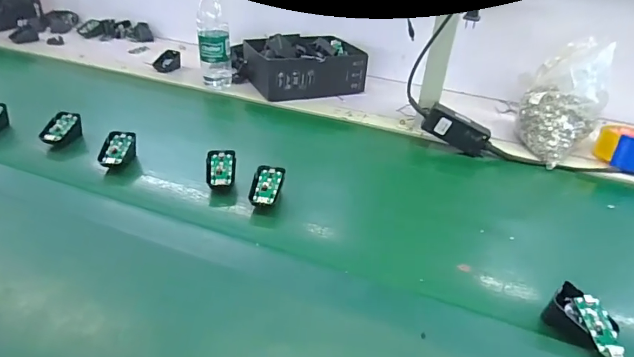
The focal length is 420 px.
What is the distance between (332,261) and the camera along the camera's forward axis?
524 mm

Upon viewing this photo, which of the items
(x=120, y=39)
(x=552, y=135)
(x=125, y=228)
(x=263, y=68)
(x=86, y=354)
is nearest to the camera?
(x=86, y=354)

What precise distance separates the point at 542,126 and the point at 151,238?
68.1cm

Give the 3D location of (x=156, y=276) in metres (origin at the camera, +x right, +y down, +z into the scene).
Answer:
(-0.185, 0.113, 0.479)

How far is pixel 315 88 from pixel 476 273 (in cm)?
54.8

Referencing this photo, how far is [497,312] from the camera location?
0.465 metres

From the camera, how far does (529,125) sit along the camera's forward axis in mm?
763

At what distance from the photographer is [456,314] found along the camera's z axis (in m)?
0.453

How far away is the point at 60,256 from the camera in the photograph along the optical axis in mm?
496

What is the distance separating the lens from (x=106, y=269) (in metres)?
0.483

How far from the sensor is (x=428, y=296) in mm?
475

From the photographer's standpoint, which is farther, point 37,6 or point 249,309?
point 37,6

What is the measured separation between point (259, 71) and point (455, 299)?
0.640 m

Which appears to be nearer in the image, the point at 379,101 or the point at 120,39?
the point at 379,101

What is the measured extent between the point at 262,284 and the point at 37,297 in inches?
9.32

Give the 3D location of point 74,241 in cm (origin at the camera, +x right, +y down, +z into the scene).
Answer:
(-30.7, 8.0, 52.5)

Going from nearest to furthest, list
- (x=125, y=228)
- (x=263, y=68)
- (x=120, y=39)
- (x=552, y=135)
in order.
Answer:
(x=125, y=228) → (x=552, y=135) → (x=263, y=68) → (x=120, y=39)

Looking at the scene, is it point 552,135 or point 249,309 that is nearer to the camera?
point 249,309

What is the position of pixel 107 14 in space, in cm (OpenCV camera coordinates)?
(-64.3, -50.5, 127.6)

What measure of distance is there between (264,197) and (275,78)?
1.233 feet

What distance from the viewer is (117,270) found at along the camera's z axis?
1.580 ft

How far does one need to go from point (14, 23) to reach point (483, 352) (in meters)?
1.502

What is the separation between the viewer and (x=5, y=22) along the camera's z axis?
4.058 feet
